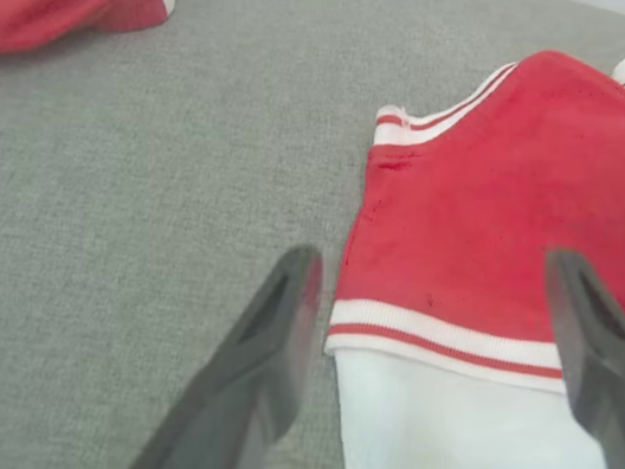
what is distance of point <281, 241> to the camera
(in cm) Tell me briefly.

Point <281, 241> sits 20.1 centimeters from the camera.

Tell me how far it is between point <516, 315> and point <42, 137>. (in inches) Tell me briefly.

As the crow flies, point <516, 315> to point <42, 137> is 7.0 inches.

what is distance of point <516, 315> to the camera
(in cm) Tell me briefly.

The distance between the lens and point <516, 315> is 17.8 centimeters.

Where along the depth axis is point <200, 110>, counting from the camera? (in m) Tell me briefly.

Point <200, 110> sits 0.240 meters from the camera.

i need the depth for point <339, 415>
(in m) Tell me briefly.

The estimated depth of point <339, 415> from the camera is 0.166 meters.

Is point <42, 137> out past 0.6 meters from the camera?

No

